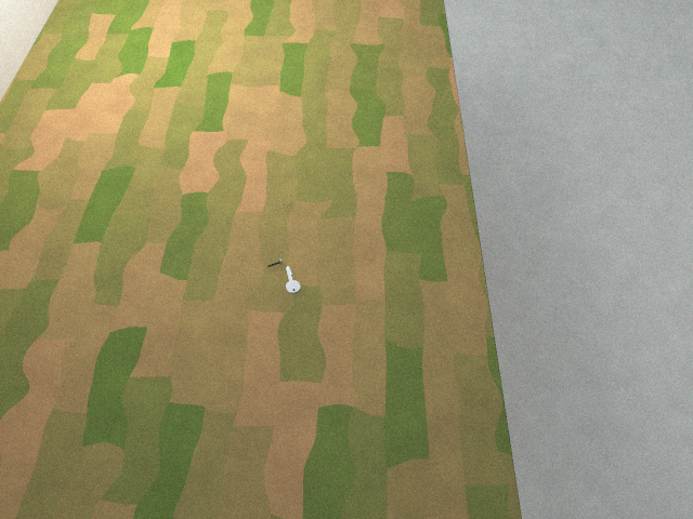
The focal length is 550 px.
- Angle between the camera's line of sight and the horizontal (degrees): 55
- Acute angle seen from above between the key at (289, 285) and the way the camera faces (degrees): 16
